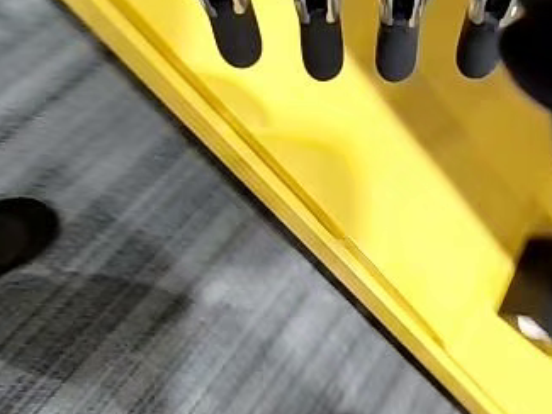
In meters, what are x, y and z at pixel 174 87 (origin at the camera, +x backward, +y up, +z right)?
(-0.427, 0.095, -0.078)

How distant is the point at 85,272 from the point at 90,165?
0.112 m

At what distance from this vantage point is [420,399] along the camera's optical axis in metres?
0.711

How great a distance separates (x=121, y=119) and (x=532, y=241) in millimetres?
478

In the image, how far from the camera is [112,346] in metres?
0.582

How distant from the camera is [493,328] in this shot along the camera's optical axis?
511 millimetres

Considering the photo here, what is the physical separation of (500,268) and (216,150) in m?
0.319

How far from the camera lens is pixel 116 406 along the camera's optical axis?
0.574m

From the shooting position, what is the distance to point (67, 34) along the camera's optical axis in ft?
1.962

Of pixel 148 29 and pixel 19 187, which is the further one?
pixel 19 187

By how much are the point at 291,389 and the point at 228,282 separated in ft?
0.509

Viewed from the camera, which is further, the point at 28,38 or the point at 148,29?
the point at 28,38

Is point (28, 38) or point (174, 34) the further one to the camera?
point (28, 38)

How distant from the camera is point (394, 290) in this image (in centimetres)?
47.9

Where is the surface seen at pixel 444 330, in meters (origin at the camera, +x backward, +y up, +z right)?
(-0.491, -0.124, 0.167)

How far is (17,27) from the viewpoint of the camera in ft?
1.910

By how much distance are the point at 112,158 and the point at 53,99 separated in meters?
0.081

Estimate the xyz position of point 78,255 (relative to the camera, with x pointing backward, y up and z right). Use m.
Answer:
(-0.581, -0.049, -0.196)

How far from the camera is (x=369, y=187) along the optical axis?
46.9 centimetres

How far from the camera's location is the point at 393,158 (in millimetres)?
478

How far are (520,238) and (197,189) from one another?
379 millimetres
